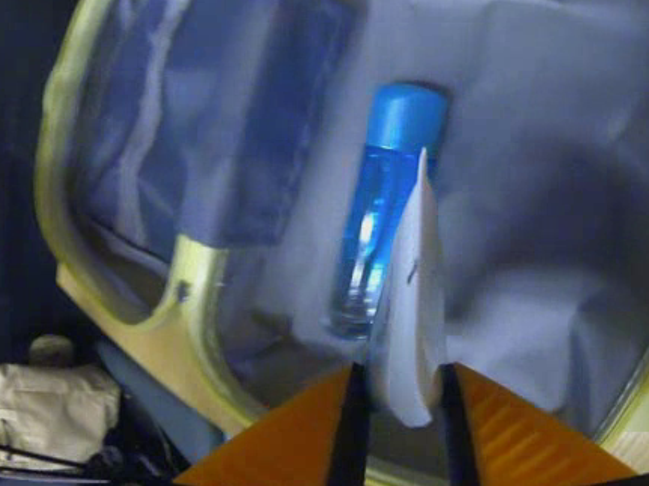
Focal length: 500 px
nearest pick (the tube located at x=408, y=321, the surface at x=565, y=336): The tube located at x=408, y=321
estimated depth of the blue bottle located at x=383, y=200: 21.6 cm
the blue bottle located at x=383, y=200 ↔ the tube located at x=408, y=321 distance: 10.5 cm
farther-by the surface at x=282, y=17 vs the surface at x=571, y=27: 3.0 cm
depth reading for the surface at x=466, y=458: 9.4 cm
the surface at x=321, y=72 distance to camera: 22.8 cm
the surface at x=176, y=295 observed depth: 24.3 cm
